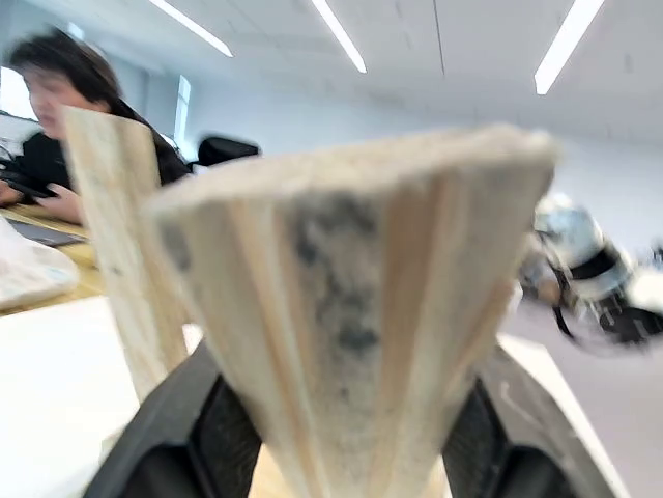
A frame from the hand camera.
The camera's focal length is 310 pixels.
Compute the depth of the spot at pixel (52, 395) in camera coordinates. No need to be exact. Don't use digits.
twenty-five centimetres
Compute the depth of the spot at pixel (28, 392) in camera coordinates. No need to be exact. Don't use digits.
twenty-five centimetres
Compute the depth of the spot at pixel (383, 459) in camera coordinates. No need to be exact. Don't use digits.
seven centimetres
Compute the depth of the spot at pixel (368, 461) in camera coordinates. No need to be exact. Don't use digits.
seven centimetres
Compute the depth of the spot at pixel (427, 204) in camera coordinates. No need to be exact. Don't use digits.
five centimetres
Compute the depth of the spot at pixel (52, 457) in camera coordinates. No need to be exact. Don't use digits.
twenty-one centimetres
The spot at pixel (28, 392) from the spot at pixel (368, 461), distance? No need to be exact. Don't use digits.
thirty-one centimetres
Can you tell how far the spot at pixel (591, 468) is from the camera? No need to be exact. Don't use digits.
five centimetres
